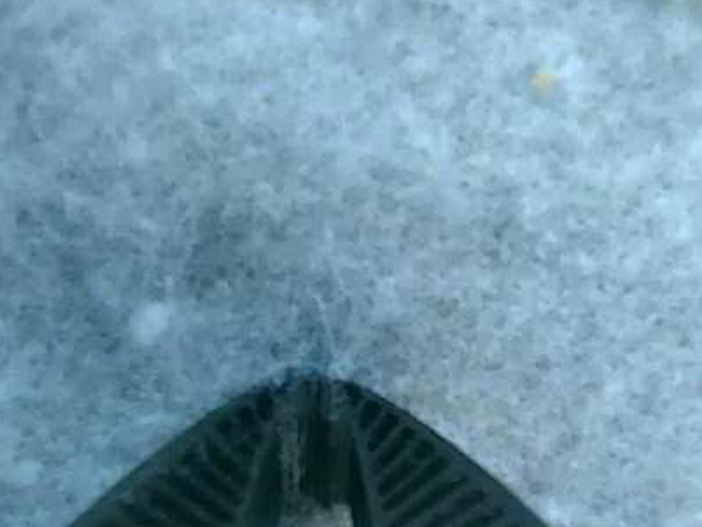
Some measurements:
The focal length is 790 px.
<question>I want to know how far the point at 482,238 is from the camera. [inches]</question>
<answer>Approximately 4.9 inches.</answer>
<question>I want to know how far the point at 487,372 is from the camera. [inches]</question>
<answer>Approximately 4.9 inches.</answer>
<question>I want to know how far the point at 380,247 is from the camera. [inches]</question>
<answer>Approximately 4.9 inches.</answer>
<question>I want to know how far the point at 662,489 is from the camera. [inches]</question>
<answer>Approximately 5.1 inches.</answer>
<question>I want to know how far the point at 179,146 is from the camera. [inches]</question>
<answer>Approximately 4.7 inches.</answer>
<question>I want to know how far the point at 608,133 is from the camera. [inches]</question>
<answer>Approximately 4.9 inches.</answer>
